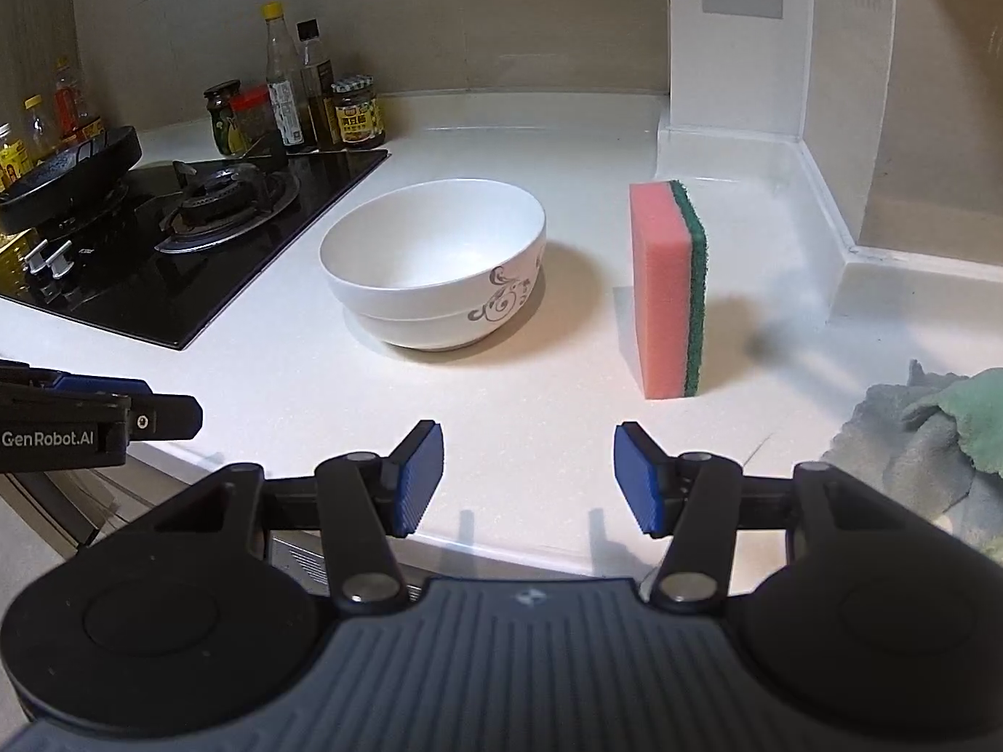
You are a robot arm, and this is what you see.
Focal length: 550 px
If this photo were flipped horizontally, which side would the white vented column be on, left or right?
Answer:
Left.
Would turning the camera to the right make the crumpled green-grey cloth at (961,451) drift toward the edge of the frame?
Answer:
No.
If this photo were printed on thin paper and viewed from the back against a light, which side would the white vented column be on, left or right?
Answer:
Left.
